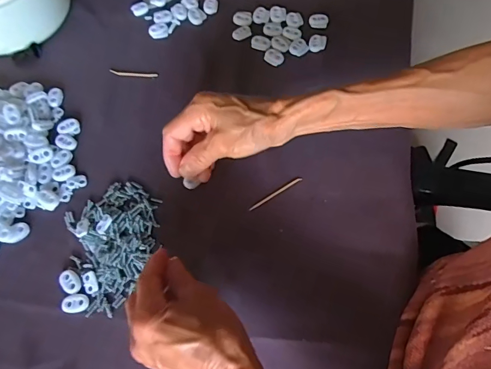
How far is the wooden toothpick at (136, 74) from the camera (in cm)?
46.5
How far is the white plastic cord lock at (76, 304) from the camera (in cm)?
36.2
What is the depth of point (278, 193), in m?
0.403
